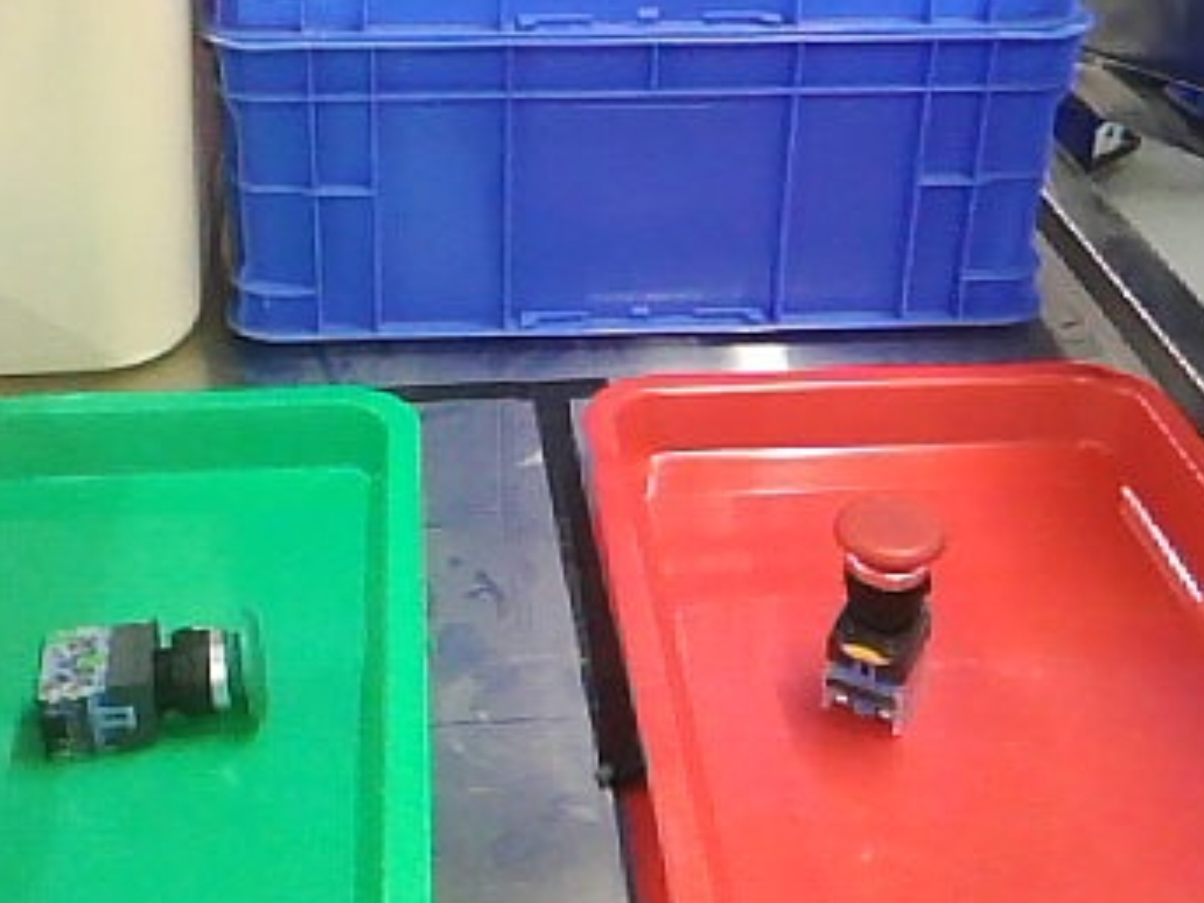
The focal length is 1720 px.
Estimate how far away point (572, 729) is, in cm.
63.0
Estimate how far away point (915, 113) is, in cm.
82.8
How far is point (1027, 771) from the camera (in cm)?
60.8
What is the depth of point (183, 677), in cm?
61.1
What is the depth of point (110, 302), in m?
0.817
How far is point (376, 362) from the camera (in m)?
0.861
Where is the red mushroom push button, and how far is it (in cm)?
(887, 544), 59.7 cm
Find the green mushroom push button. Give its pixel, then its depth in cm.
(96, 684), 60.7 cm
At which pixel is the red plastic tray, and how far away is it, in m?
(1128, 743), 0.617 m
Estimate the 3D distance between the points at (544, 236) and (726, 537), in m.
0.195
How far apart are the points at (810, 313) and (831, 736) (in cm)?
29.2
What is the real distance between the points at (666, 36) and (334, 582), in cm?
29.5
